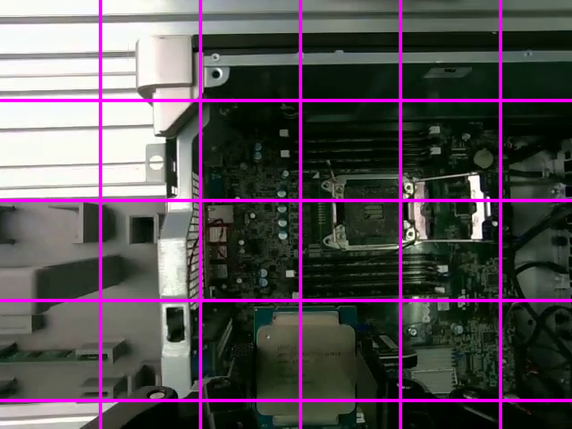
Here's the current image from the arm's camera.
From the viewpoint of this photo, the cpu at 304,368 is 15.0 cm away.
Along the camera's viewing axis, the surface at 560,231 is 36.9 cm out.
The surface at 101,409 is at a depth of 36.1 cm.
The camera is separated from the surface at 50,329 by 35.9 cm.
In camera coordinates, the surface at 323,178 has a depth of 35.7 cm.
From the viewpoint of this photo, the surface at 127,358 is 36.0 cm away.
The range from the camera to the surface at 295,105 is 30.6 cm.
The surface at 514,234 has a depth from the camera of 37.4 cm.
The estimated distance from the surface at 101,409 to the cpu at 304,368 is 31.8 cm.
